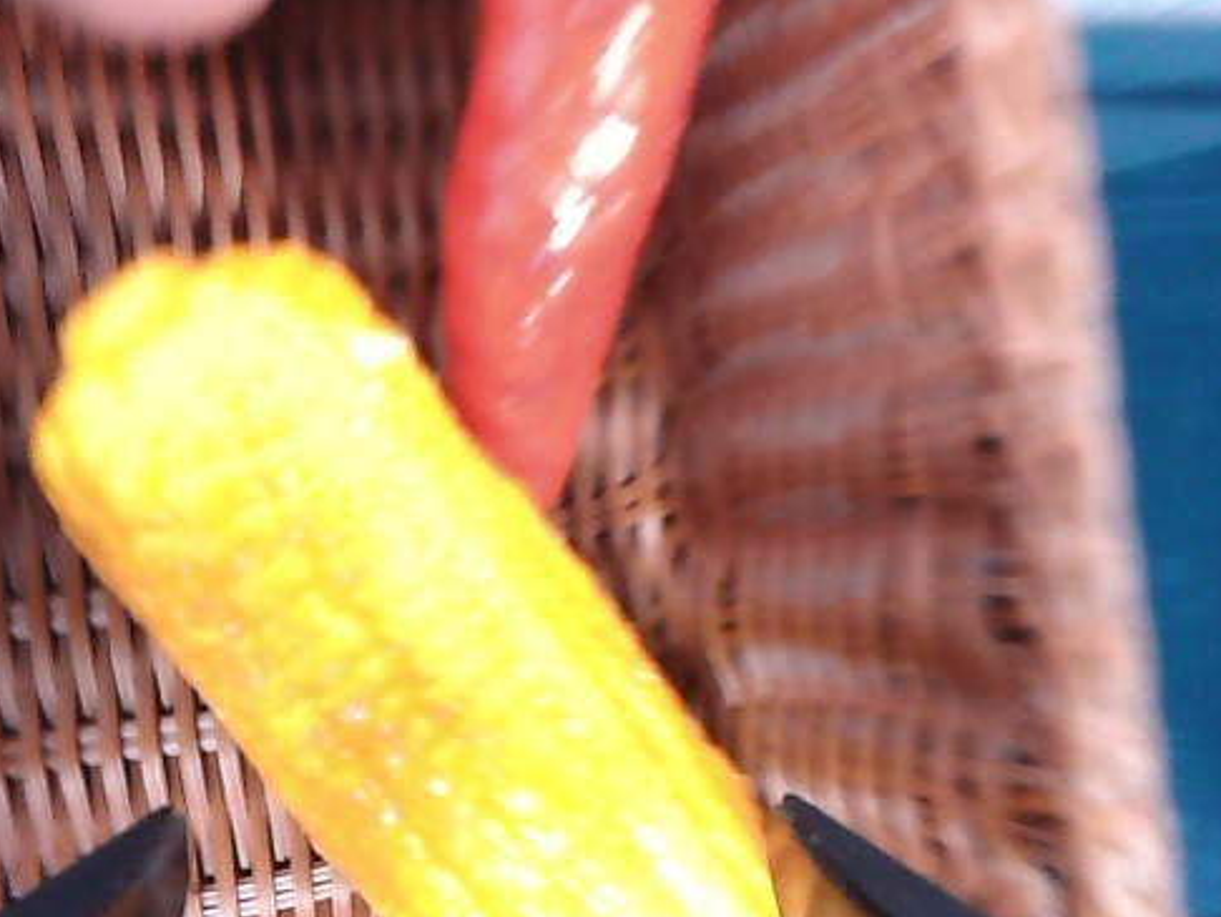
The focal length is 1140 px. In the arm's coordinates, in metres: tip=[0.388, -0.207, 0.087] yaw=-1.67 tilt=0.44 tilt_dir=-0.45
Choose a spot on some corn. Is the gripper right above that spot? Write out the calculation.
Corn: pixel (413, 785)
Going straight down, the gripper lands at: (487, 826)
Gap right in the image ≈ -0.009 m
Gap up in the image ≈ 0.005 m
Image right, in the arm's axes = (cos(yaw), sin(yaw)) = (cos(-1.67), sin(-1.67)) = (-0.099, -0.995)
Image up, in the arm's axes = (-sin(yaw), cos(yaw)) = (0.995, -0.099)
Move = gap right × image right + gap up × image up = -0.009 × (-0.099, -0.995) + 0.005 × (0.995, -0.099) = (0.006, 0.008) m
New position = tip + move = (0.388, -0.207) + (0.006, 0.008) = (0.394, -0.199) m
Length of the move = √(0.006² + 0.008²) = 0.010 m
Lined up (within 0.02 m)? 0.010 < 0.02, so yes
